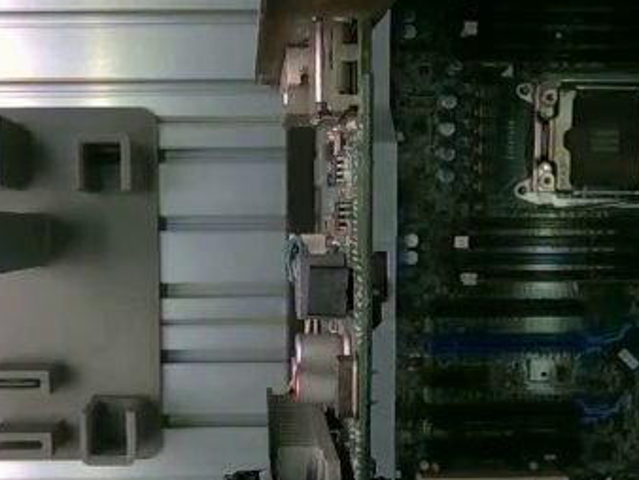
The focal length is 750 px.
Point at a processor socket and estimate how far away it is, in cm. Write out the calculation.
Position in the image: (604, 129)
Edge pixels: (604, 76), (604, 206)
Size in the image = 206 - 76 = 130 px
Actual size ≈ 7.3 cm
Distance from the camera = focal length · actual size / size in the image = 750 · 7.3 / 130 = 42.1 cm
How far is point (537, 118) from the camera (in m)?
0.418
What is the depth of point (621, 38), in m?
0.415
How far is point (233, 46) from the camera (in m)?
0.430
